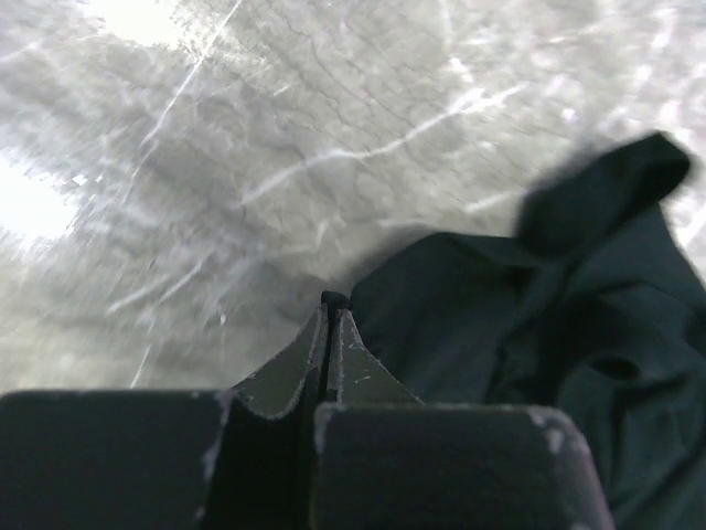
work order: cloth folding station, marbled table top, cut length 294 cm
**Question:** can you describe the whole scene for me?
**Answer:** the view looks down on a glossy grey surface with white marble-like veins and bright reflections on the left. a dark, rumpled cloth lies on the right side, and a black gripper reaches in from the bottom edge with its tips close to the cloth.

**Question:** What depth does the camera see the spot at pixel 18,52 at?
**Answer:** about 11.4 centimeters

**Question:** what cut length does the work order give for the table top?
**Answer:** the work order gives a cut length of 294 cm.

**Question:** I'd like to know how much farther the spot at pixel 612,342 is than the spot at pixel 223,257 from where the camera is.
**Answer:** about 6.3 centimeters

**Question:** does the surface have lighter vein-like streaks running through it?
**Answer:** yes, it has pale streaks like marble.

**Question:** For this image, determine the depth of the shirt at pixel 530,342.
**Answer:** about 22.8 centimeters

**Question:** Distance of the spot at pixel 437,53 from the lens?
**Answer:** about 16.2 centimeters

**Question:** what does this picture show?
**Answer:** a dark, crumpled piece of fabric lies on a shiny grey marbled surface, with a black gripper at the bottom of the view.

